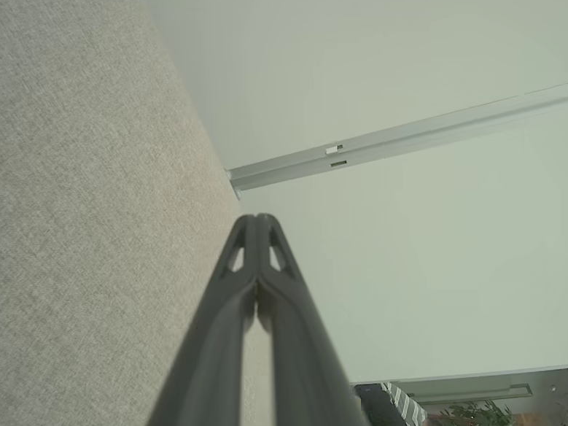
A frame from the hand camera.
Input: Tell me the distance between the camera and the person at (397, 418).
Output: I'd say 2984 mm.
Input: Determine the distance from pixel (389, 127) to the person at (397, 418).
Output: Roughly 3008 mm in a straight line.
Input: How much distance separates the camera from pixel (389, 127)?
Output: About 714 mm.
Input: Depth estimate for pixel (79, 158), please.
Output: Estimated at 187 mm.
Input: Range to pixel (24, 317)?
Output: That's 139 mm.
Input: Checking: how far is pixel (490, 346) from my camera right now?
Output: The depth is 1129 mm.
